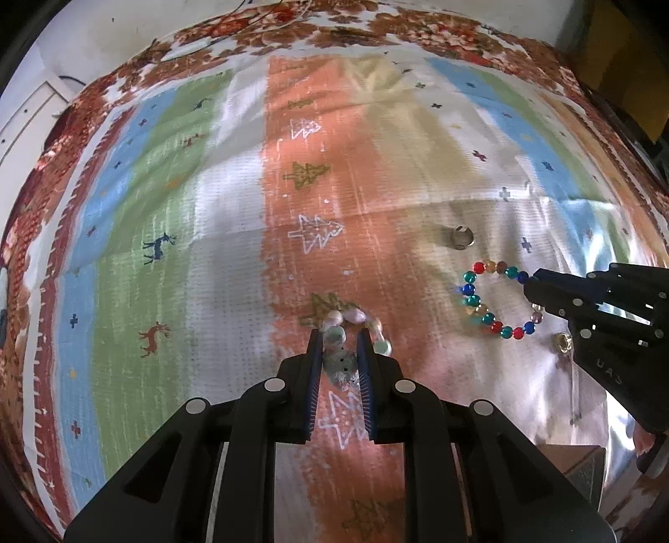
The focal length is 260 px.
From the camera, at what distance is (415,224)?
19.8 cm

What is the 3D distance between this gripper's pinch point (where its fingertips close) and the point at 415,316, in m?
0.07

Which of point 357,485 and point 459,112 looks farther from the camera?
point 459,112

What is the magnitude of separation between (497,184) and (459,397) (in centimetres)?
20.5

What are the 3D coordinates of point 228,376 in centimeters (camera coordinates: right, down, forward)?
(-7.2, 6.6, 14.8)

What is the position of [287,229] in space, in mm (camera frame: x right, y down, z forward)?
(-40, -36, 195)

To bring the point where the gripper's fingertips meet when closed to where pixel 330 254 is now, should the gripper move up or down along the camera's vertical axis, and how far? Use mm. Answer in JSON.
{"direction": "up", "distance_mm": 50}

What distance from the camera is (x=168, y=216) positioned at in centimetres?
19.6

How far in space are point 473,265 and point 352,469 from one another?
17.0 centimetres

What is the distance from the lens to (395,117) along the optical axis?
0.26 metres

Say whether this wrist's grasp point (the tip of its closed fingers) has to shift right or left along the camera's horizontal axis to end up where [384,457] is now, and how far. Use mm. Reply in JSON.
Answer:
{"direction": "right", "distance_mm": 29}

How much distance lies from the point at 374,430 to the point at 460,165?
25.0cm

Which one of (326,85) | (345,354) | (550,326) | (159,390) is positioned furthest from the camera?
(326,85)

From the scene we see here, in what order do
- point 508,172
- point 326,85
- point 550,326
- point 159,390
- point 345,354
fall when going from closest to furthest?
point 345,354 → point 159,390 → point 550,326 → point 508,172 → point 326,85

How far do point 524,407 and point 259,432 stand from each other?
19.3 cm

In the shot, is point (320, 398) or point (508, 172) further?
point (508, 172)

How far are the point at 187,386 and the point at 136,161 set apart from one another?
0.29m

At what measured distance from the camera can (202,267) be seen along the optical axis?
179mm

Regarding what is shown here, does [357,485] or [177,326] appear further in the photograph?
[177,326]

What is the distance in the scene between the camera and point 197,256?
0.18 metres

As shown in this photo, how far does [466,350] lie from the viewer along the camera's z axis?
0.16 metres

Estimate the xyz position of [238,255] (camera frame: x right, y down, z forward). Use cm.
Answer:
(-7.6, -1.5, 18.4)

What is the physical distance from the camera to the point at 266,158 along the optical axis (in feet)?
0.74

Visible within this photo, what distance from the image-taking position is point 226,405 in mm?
70

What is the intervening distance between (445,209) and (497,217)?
0.179ft

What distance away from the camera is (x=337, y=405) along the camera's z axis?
145mm

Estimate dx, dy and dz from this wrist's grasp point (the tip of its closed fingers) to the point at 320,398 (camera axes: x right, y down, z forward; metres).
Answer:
(-0.011, 0.042, 0.016)
